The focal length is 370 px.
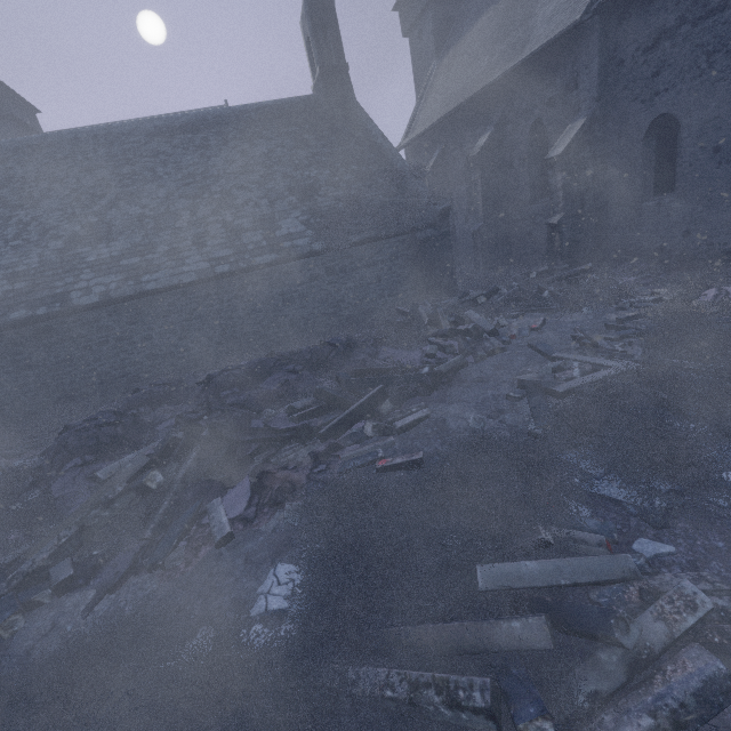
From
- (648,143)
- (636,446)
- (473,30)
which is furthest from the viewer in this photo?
(473,30)

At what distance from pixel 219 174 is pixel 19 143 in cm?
788

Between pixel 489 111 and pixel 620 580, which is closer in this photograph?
pixel 620 580

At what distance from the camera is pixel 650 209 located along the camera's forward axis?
10.4 m

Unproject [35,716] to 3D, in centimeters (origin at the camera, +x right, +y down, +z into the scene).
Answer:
(-237, 253, 263)

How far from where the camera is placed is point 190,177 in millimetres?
13023

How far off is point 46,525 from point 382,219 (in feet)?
35.9

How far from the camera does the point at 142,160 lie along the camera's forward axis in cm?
1346

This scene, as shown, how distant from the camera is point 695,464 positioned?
365 cm

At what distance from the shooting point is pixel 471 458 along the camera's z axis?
14.9ft

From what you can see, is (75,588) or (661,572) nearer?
(661,572)

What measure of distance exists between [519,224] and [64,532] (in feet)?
53.8

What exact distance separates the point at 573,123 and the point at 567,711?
13.9 metres

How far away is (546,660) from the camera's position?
221 centimetres

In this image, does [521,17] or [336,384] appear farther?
[521,17]

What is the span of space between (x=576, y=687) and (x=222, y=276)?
1145cm

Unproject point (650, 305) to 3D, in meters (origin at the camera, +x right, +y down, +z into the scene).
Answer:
(6.48, -1.36, 8.31)

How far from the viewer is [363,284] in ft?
41.1

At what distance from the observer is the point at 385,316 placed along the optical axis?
39.0 ft

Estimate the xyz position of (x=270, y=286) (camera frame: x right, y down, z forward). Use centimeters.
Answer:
(-304, -253, 1165)

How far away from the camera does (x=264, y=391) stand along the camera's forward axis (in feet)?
25.4

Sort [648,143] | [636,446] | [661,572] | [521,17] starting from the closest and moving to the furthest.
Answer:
[661,572]
[636,446]
[648,143]
[521,17]

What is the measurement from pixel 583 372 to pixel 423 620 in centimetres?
484
